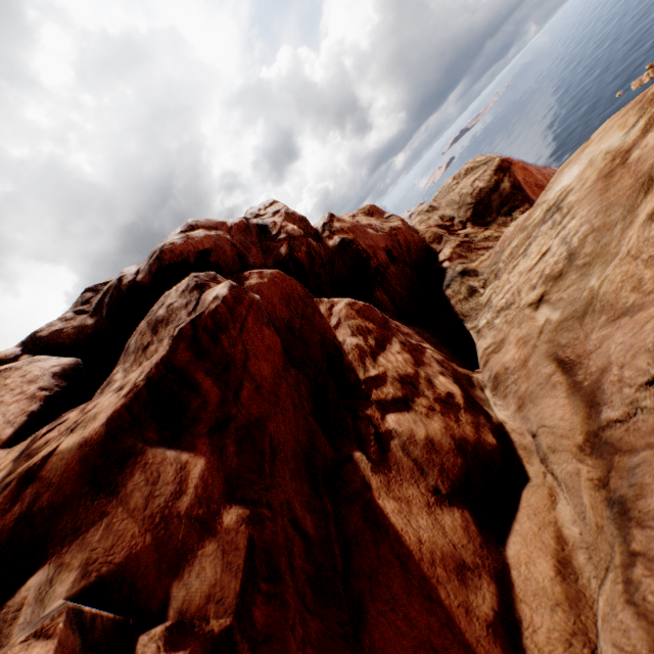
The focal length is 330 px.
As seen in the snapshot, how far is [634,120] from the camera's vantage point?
8.23 meters

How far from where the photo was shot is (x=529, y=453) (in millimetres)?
7398

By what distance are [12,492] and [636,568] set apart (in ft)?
25.4

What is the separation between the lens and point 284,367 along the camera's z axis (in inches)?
319

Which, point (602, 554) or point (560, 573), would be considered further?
point (560, 573)

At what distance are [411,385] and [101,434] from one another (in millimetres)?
6689

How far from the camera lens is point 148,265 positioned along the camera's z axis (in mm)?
10227

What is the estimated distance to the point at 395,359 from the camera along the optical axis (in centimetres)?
931

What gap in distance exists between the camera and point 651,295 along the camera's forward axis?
5586mm

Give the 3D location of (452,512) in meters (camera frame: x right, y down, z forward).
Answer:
(2.34, 3.46, 6.11)

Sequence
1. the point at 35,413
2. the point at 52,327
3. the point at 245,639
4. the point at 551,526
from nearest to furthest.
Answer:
the point at 245,639, the point at 551,526, the point at 35,413, the point at 52,327

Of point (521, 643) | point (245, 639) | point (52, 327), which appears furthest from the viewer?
point (52, 327)

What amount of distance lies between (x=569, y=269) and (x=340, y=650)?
368 inches

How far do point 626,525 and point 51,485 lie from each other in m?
7.64

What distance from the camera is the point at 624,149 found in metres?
8.04

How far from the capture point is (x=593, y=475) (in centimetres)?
543

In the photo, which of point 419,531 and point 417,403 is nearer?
point 419,531

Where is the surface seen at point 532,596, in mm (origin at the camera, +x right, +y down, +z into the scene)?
(3225, 4217, 5121)

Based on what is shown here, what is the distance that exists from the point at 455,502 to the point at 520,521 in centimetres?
125

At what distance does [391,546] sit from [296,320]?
6.80 m

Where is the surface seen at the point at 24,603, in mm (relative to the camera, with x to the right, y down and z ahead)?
(-3111, 2838, 3357)

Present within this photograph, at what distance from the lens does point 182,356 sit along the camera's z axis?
6.53 m

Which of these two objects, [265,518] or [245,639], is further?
[265,518]
